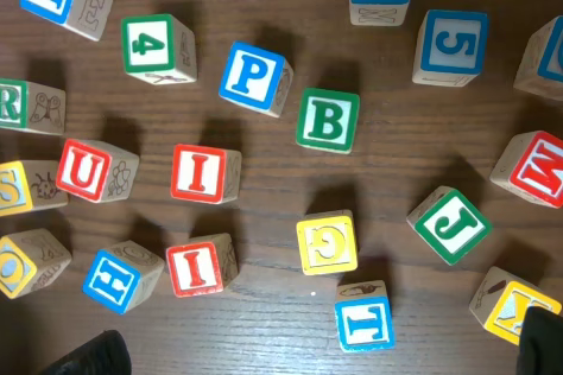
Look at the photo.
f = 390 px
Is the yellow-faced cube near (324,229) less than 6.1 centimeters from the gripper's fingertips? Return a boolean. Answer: false
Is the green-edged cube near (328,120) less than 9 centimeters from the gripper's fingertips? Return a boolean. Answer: false
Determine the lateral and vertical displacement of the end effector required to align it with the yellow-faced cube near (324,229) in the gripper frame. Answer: right: 0.6 centimeters / down: 2.4 centimeters
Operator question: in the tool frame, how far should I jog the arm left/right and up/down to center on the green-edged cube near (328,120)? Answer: right: 0.8 centimeters / up: 3.1 centimeters
